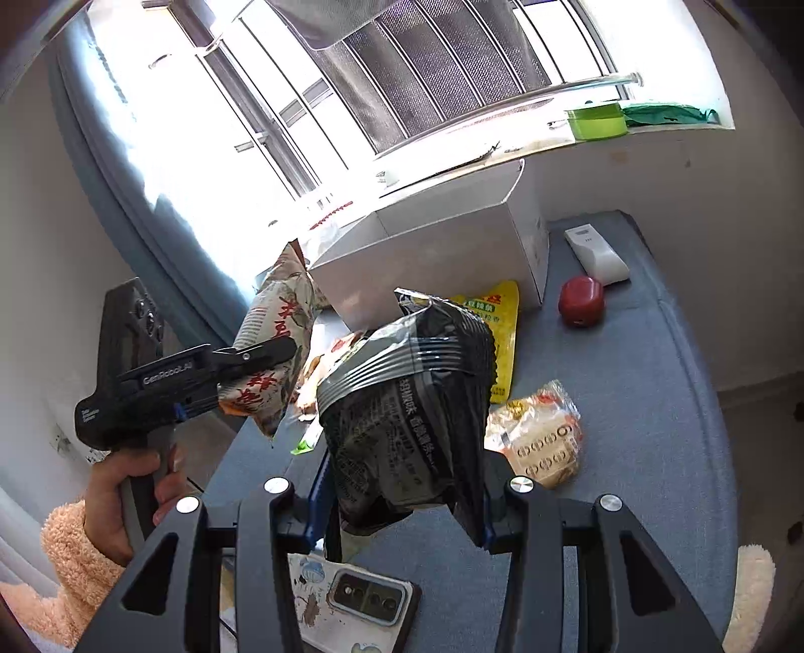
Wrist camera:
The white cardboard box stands 4.8in high.
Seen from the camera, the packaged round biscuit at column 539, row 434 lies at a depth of 7.2in.
